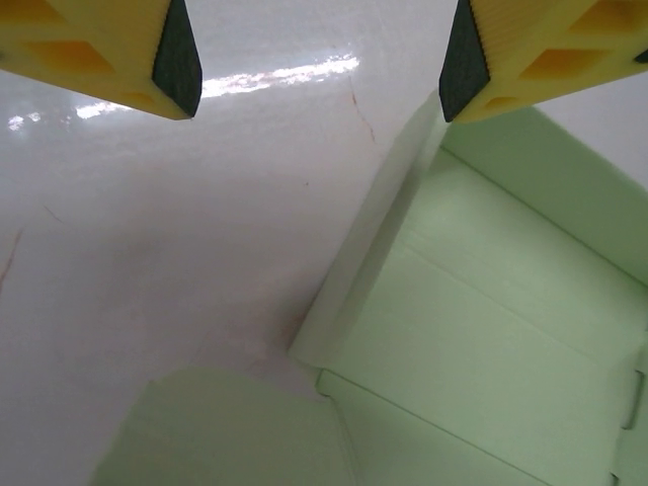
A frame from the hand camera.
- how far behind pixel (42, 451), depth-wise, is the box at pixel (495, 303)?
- roughly 0.051 m
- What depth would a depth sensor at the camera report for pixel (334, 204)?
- roughly 0.147 m
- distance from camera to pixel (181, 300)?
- roughly 0.126 m
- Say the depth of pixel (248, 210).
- roughly 0.137 m
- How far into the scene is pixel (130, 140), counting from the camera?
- roughly 0.130 m
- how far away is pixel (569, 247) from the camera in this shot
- roughly 0.176 m
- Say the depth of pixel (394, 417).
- roughly 0.139 m
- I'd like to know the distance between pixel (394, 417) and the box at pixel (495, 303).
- roughly 0.061 m
